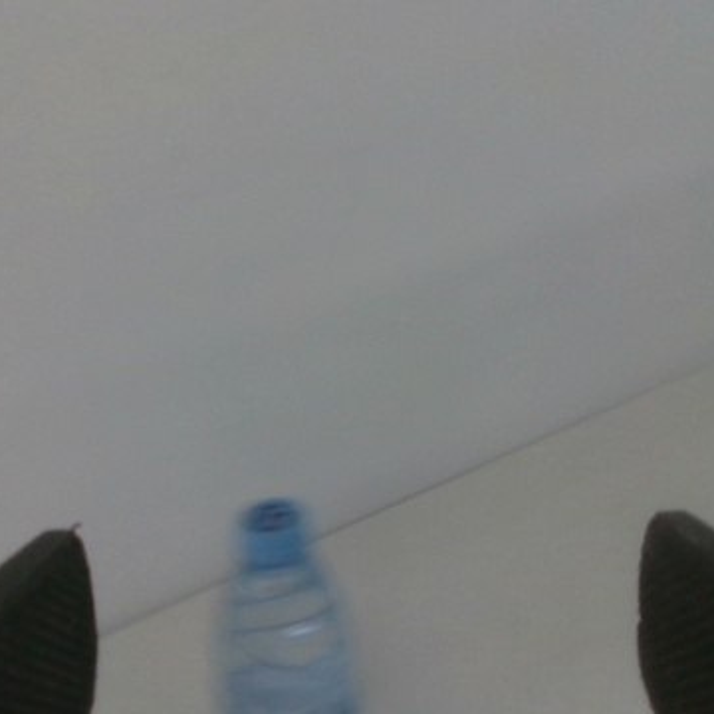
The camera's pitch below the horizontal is 31 degrees.
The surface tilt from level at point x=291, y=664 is 80 degrees.
